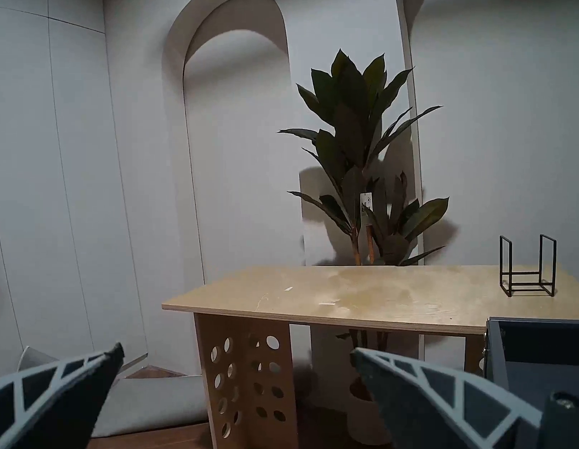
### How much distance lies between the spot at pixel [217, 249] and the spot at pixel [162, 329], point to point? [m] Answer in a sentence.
They're about 0.66 m apart.

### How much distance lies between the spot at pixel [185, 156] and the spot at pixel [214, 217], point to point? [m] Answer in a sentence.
They're about 0.41 m apart.

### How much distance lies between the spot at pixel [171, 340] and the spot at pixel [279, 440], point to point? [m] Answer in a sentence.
They're about 1.12 m apart.

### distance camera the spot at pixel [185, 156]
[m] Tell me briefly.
Looks like 2.08 m.

